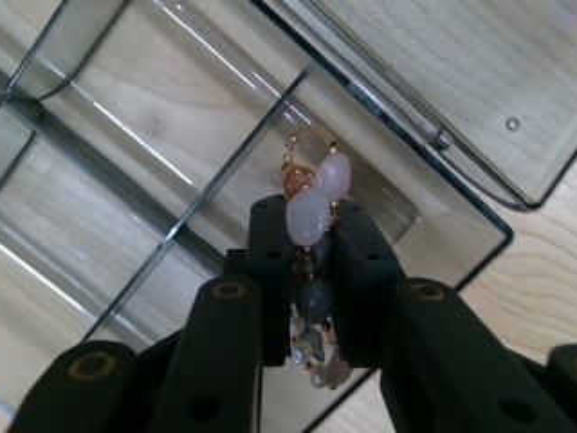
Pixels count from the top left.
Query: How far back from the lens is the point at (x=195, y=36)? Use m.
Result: It's about 0.124 metres away.
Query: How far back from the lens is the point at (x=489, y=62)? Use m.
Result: It's about 0.128 metres away.
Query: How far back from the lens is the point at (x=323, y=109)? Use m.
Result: It's about 0.128 metres away.
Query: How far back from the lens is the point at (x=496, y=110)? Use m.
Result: It's about 0.131 metres away.
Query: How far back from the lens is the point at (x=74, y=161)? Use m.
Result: It's about 0.133 metres away.
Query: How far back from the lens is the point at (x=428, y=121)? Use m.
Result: It's about 0.087 metres away.
